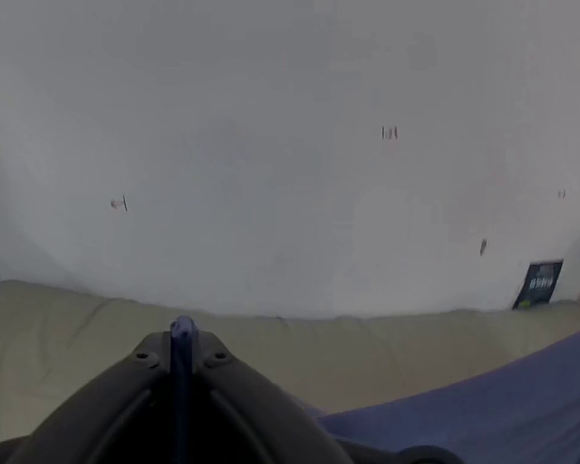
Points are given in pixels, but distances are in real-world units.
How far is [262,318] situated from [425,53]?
29.31 inches

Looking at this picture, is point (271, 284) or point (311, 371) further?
point (271, 284)

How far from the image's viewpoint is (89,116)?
678 mm

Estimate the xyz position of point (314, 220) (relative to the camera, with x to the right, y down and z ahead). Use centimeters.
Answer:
(5.9, -2.7, 82.7)

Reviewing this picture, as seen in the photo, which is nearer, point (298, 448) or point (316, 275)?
point (298, 448)

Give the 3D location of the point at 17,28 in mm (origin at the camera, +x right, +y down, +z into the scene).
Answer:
(-651, -512, 548)

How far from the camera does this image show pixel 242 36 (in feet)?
2.071

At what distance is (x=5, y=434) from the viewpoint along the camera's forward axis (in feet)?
1.338

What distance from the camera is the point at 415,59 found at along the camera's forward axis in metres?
0.674

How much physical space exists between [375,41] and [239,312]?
29.36 inches

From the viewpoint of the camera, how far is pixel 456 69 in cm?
68.7

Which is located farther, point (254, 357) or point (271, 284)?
point (271, 284)

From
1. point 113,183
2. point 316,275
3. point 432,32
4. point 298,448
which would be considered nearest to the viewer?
point 298,448

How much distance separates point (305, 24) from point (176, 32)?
0.911ft

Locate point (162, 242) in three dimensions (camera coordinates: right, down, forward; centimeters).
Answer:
(-32.5, 3.1, 83.7)

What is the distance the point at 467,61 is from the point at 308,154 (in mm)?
443

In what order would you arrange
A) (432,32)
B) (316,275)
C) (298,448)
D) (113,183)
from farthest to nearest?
(316,275)
(113,183)
(432,32)
(298,448)

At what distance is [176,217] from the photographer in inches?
31.76

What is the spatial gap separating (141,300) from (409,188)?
768mm

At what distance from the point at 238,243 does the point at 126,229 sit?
0.296 metres

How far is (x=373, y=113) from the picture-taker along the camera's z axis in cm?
72.3

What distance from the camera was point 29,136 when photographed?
2.242 feet

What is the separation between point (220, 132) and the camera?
720mm
